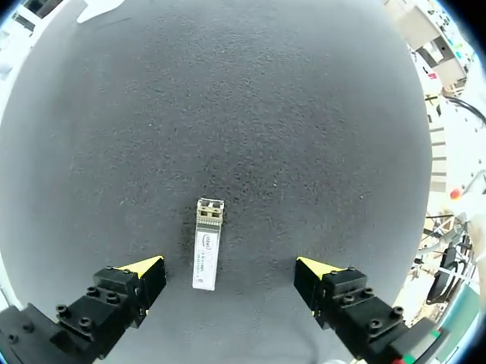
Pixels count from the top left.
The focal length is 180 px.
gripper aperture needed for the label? 0.5 inches
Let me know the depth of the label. 3.7 inches
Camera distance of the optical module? 3.6 inches
